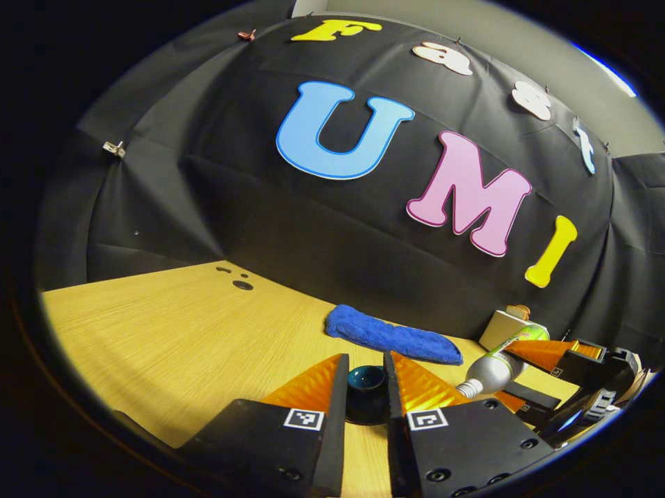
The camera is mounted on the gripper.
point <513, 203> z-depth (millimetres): 493
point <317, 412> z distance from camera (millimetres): 64
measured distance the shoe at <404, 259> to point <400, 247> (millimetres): no shoe in view
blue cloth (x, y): <393, 337>
